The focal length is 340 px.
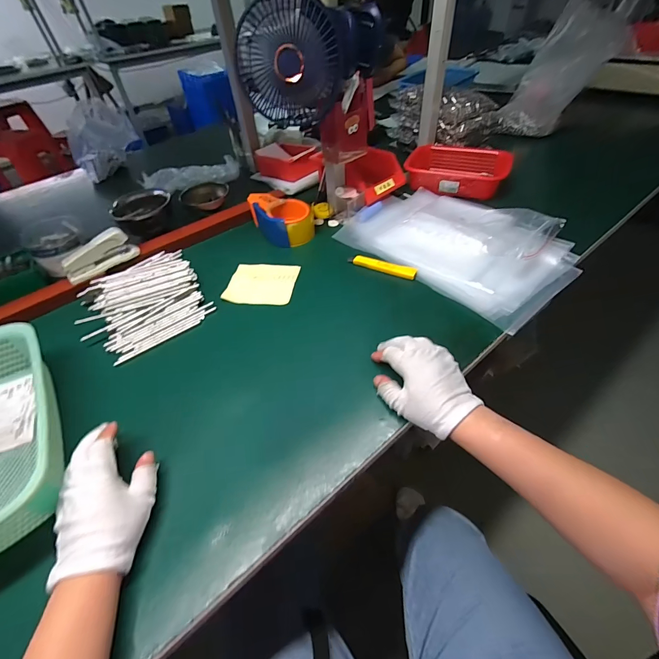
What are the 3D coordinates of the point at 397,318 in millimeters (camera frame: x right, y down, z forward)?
(111, -18, 549)

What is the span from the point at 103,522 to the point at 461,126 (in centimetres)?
93.8

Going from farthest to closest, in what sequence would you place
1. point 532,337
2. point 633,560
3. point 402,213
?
point 532,337 → point 402,213 → point 633,560

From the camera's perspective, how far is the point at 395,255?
0.61 meters

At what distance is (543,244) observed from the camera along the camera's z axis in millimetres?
573

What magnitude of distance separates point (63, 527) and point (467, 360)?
486 millimetres

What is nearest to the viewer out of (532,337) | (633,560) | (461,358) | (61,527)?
(633,560)

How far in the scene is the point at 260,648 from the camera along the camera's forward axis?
0.45 metres

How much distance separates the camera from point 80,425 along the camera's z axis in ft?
1.43

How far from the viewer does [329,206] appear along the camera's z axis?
72.0cm

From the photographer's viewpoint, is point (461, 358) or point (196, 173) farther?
point (196, 173)

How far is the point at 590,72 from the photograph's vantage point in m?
0.80

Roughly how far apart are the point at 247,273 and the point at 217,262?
0.07 meters

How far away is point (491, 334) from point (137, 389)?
51.2 centimetres

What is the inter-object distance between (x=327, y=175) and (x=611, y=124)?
4.101 ft

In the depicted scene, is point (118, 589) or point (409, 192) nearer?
point (118, 589)

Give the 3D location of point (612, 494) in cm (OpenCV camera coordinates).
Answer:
(24.5, 14.3, 29.2)

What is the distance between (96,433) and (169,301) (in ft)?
0.80

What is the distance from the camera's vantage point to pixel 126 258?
0.64m

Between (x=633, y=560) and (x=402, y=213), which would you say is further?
(x=402, y=213)

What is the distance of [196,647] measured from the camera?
422 mm

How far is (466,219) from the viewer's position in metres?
0.63

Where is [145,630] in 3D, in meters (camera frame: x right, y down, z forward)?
(-0.160, 0.262, 0.294)
